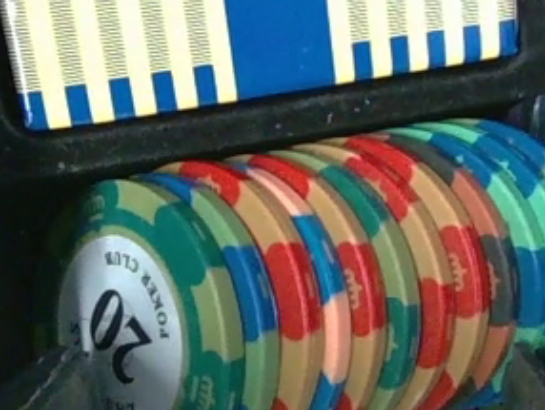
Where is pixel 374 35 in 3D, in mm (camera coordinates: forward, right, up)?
(94, 13, 22)

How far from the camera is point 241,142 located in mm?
95

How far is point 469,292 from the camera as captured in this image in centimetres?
9.1

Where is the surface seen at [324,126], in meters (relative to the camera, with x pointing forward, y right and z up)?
(0.097, 0.007, 0.010)

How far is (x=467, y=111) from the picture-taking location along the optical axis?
0.102 m

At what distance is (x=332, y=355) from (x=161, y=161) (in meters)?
0.032

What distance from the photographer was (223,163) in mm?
96

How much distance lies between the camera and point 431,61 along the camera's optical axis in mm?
97

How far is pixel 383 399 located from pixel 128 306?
0.033 m

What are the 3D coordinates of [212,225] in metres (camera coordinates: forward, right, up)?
(0.089, -0.007, -0.002)

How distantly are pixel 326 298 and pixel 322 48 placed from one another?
0.101 ft

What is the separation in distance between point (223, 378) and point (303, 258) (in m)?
0.016

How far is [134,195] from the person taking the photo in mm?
92

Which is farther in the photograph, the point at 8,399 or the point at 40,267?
the point at 40,267

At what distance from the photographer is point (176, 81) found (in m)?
0.090

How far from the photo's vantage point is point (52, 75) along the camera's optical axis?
0.087 m

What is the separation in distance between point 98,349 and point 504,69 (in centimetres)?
6.5

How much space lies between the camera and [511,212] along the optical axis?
0.305ft
